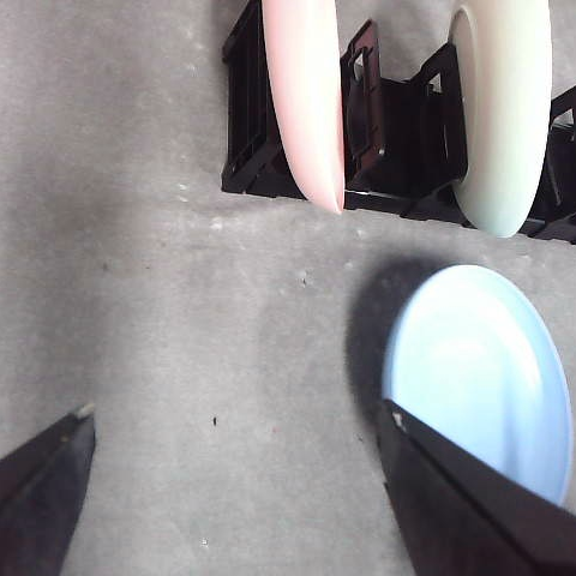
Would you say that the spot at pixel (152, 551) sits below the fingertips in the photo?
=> yes
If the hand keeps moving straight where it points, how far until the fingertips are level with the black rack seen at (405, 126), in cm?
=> approximately 36.5 cm
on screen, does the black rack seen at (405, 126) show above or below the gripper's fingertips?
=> above
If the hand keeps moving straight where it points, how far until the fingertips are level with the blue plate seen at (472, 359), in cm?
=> approximately 29.4 cm
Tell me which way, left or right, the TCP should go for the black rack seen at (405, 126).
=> right
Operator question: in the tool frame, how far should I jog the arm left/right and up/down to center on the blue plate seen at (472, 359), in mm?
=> right by 191 mm / down by 140 mm
